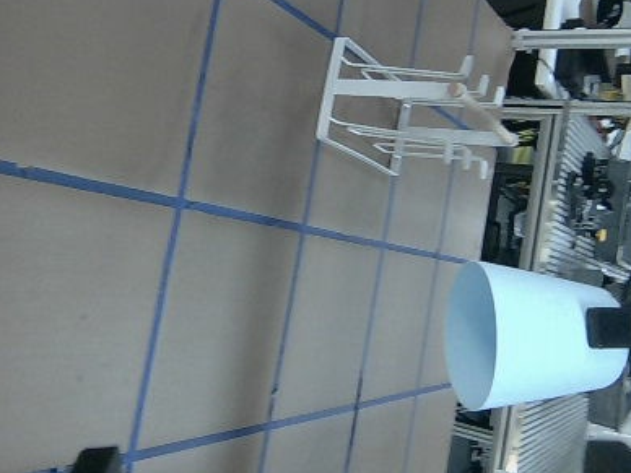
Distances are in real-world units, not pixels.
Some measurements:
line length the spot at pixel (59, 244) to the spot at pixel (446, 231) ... 87.9 cm.
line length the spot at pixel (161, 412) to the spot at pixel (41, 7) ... 39.4 cm.
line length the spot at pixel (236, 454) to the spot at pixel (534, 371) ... 49.9 cm.
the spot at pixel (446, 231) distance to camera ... 135.9 cm.
